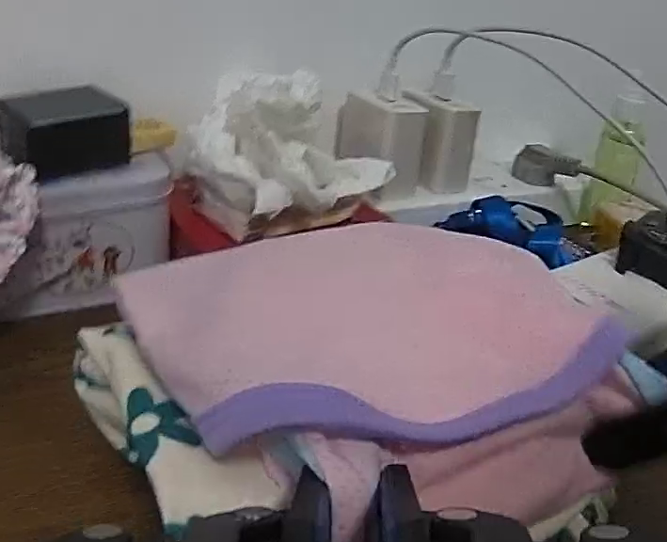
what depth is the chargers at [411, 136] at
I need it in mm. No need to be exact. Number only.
393
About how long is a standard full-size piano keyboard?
A full 88-key piano keyboard is about 1.2 metres long.
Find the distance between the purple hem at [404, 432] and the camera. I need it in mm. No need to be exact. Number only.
143
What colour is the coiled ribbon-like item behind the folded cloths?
Bright blue
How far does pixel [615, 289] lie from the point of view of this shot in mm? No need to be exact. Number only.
317
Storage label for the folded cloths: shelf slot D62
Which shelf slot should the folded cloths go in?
Slot D62
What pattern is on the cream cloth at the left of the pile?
It has a dark green flower print.
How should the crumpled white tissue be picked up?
Pinch it lightly and lift slowly so that it doesn't tear.
